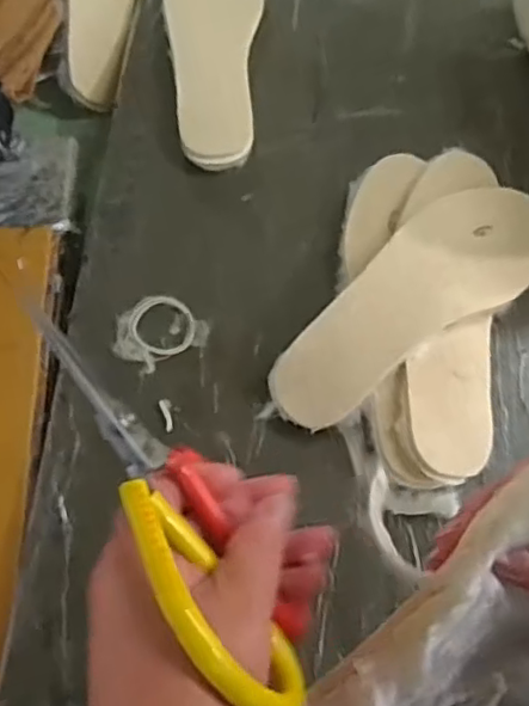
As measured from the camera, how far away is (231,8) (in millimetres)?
665

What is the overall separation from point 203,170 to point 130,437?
15.32 inches

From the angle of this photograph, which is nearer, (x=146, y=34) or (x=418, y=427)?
(x=418, y=427)

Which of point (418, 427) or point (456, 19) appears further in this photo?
point (456, 19)

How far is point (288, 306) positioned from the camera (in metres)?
0.589

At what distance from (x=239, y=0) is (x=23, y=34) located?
0.205 m

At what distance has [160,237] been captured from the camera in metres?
0.607

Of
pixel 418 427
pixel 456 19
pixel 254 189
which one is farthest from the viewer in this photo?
pixel 456 19

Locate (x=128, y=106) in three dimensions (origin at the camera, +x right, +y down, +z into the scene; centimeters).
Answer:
(-12.4, -22.4, 63.8)

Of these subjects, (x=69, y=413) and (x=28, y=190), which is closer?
(x=69, y=413)

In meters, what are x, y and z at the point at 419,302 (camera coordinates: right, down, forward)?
(0.117, -0.038, 0.532)

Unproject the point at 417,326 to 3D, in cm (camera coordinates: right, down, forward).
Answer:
(11.4, -2.0, 53.1)

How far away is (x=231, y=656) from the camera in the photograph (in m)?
0.255

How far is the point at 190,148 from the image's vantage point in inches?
24.41

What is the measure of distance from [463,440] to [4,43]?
51.9 centimetres

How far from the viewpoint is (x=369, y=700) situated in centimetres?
29.2

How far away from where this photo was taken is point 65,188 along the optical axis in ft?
2.107

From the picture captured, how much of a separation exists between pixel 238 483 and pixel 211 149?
1.257 ft

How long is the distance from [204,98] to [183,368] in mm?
252

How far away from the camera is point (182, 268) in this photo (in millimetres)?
602

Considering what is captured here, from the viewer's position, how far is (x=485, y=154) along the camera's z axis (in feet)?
2.069

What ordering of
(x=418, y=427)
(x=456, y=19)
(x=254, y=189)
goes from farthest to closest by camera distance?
(x=456, y=19) > (x=254, y=189) > (x=418, y=427)

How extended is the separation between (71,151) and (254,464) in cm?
33.4
